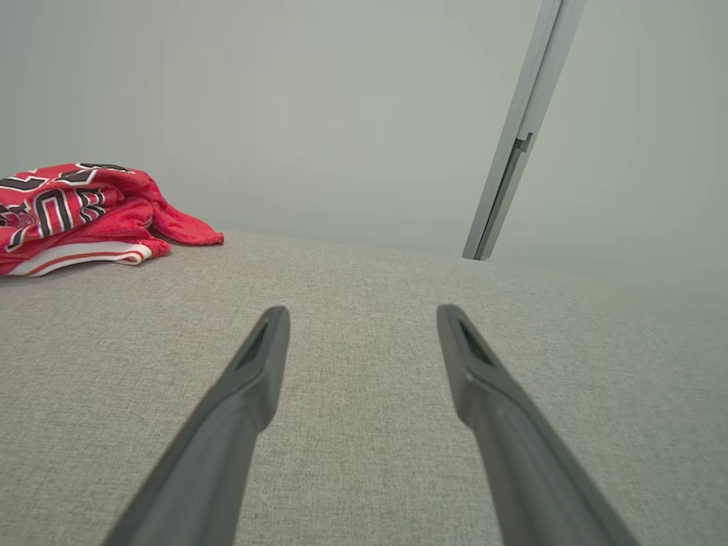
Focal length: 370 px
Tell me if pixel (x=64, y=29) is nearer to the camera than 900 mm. Yes
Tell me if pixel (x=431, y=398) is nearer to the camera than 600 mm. Yes
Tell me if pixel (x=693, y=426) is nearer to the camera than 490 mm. Yes
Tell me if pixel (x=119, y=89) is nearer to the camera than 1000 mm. Yes
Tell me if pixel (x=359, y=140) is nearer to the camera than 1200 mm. Yes
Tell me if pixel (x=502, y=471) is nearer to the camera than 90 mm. Yes
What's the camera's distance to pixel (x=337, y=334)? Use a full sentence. From the lens, pixel (x=337, y=334) is about 283 mm away.
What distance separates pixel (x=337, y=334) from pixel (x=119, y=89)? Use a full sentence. As the crow flies, pixel (x=337, y=334) to pixel (x=119, y=89) is 599 mm.
